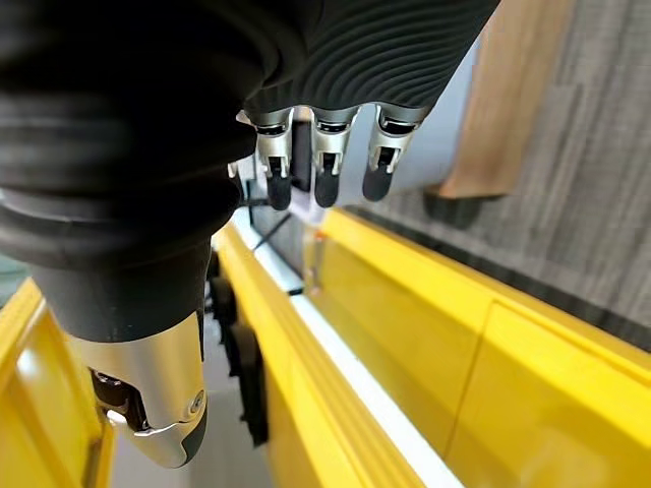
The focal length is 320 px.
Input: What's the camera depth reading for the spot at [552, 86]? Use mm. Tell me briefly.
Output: The spot at [552, 86] sits about 543 mm away.
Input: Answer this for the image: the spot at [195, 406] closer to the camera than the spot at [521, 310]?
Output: yes
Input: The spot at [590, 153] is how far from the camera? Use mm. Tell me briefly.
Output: About 512 mm.
